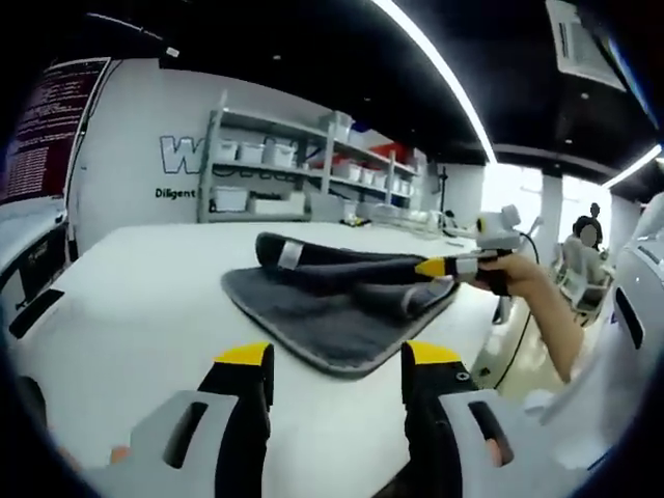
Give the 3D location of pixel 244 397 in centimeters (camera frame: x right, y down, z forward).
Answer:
(-3.4, 5.5, 6.2)

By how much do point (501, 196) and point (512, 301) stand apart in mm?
5247

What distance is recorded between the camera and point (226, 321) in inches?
9.31

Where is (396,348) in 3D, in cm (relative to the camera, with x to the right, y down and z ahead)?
(6.6, 11.1, 21.9)

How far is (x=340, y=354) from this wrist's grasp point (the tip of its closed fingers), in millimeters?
94

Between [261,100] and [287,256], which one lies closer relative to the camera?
[287,256]

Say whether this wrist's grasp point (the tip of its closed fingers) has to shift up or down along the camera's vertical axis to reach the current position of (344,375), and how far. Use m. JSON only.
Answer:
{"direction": "down", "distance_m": 0.067}

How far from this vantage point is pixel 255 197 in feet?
9.320

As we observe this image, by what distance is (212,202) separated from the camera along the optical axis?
2199 millimetres

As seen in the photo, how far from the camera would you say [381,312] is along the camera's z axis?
29.7 centimetres

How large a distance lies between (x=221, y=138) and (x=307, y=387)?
2.979m

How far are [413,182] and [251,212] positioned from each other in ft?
13.440

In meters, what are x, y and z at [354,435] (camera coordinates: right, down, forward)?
(0.012, 0.132, 0.113)

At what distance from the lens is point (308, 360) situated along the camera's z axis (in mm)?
194

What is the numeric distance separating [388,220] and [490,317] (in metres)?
1.223

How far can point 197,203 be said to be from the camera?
2305 mm

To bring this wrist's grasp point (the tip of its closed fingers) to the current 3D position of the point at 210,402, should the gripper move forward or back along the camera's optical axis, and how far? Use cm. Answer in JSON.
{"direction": "back", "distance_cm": 7.0}

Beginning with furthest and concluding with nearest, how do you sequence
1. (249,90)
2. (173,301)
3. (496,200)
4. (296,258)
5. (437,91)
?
(496,200) > (437,91) > (249,90) > (296,258) > (173,301)

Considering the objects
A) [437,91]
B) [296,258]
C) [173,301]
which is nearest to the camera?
[173,301]

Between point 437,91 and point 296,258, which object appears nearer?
point 296,258

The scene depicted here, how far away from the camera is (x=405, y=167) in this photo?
4241 millimetres

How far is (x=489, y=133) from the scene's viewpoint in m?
3.727

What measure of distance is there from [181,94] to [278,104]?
1.478 metres

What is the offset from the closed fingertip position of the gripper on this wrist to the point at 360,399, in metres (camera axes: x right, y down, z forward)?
(0.022, 0.075, 0.025)

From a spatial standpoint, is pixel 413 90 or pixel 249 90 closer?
pixel 249 90

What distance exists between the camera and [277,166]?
7.646ft

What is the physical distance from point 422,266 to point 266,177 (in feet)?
9.790
